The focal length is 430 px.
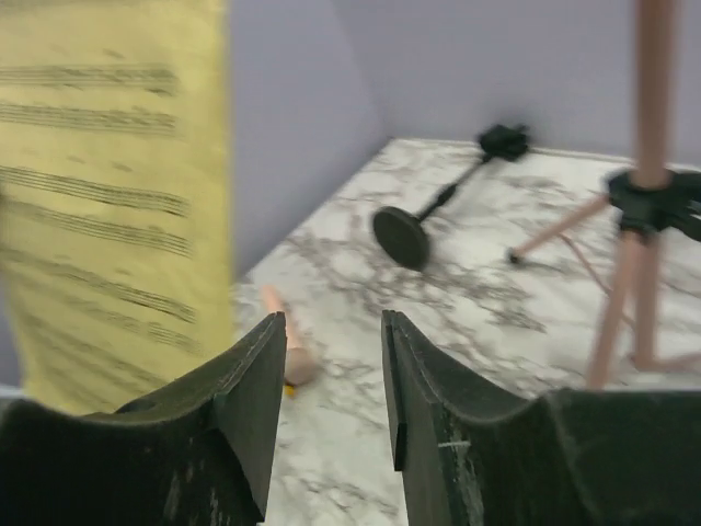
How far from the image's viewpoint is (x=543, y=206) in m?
0.65

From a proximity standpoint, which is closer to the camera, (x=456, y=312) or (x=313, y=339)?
(x=456, y=312)

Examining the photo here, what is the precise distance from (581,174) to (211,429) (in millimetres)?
727

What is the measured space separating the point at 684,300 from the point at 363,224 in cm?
50.7

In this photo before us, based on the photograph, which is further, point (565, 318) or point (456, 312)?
point (456, 312)

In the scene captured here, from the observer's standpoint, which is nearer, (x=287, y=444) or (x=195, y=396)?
(x=195, y=396)

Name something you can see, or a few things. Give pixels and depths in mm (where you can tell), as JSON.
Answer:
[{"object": "black mic stand", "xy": [402, 237], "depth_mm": 632}, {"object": "beige toy microphone", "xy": [292, 344]}]

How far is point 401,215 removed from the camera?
608 millimetres

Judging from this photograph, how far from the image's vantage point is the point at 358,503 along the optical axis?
1.500 ft

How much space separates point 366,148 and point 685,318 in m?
0.74

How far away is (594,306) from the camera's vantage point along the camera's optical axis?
50.4 cm

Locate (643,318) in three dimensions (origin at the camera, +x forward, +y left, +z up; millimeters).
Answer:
(351, -239, -43)

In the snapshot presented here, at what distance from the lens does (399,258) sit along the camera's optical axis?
67.3 cm

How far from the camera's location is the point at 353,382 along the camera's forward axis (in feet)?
1.87

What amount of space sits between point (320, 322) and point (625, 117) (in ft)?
1.80

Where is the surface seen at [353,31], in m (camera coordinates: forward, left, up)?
(0.896, 0.001, 0.494)

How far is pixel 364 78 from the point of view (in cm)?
97.2

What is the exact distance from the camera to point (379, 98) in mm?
985
